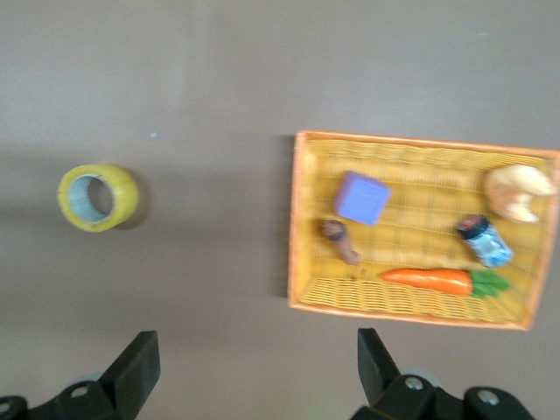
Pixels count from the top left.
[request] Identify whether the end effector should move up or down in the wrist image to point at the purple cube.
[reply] up
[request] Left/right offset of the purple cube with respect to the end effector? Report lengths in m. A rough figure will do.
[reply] right by 0.13 meters
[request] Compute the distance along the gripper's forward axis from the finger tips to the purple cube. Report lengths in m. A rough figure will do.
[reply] 0.35 meters
